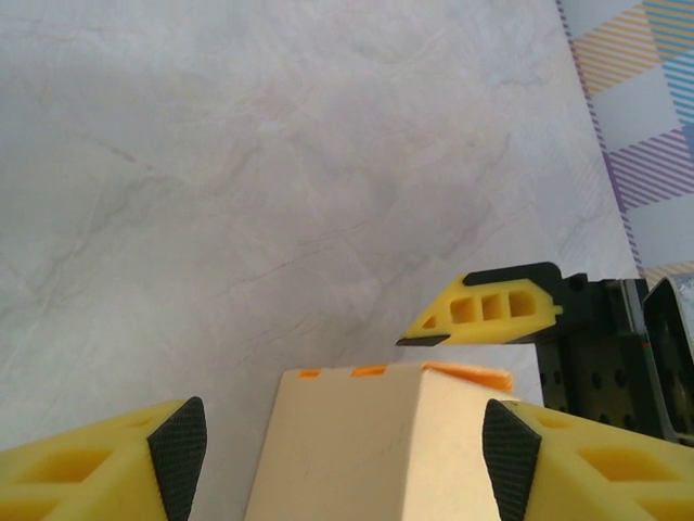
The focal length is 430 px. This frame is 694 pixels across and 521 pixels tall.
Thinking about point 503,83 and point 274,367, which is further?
point 503,83

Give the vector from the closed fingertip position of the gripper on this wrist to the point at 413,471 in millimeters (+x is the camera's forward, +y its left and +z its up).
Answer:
(23, -19, -22)

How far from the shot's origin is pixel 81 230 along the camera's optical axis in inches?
6.57

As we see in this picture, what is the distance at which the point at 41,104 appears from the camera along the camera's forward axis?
0.547ft

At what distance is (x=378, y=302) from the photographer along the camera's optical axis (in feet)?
0.844

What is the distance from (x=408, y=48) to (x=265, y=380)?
27.3 cm

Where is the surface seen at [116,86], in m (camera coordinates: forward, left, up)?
(0.186, 0.099, 0.077)

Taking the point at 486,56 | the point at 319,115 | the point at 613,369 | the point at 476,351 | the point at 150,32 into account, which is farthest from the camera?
the point at 486,56

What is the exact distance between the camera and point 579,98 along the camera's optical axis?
1.815 feet

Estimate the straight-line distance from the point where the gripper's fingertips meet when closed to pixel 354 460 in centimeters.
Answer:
5.1

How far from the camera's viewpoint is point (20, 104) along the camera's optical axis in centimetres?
16.2

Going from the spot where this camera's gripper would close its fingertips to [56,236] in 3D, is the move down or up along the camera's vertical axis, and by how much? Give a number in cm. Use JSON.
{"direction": "up", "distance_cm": 4.5}

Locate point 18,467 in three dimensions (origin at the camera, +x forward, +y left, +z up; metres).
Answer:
(0.062, 0.047, -0.030)

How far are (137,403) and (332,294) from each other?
0.361 feet

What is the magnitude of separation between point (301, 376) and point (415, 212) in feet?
0.502

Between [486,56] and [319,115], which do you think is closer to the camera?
[319,115]

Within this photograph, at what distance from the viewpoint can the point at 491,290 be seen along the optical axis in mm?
176

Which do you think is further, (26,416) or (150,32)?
(150,32)

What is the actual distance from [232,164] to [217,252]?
0.047 metres

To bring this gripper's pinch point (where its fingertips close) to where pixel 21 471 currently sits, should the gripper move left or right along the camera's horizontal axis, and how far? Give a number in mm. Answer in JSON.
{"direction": "left", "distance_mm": 47}

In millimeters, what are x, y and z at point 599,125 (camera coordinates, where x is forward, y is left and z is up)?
(625, -383, 202)

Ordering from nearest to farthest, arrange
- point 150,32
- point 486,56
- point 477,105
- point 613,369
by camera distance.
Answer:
point 613,369 < point 150,32 < point 477,105 < point 486,56

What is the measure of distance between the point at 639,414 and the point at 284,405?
138 millimetres

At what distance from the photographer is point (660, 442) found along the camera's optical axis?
69 millimetres

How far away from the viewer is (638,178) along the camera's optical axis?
601 millimetres

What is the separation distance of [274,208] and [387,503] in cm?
15.1

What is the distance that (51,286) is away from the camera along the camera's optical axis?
6.17 inches
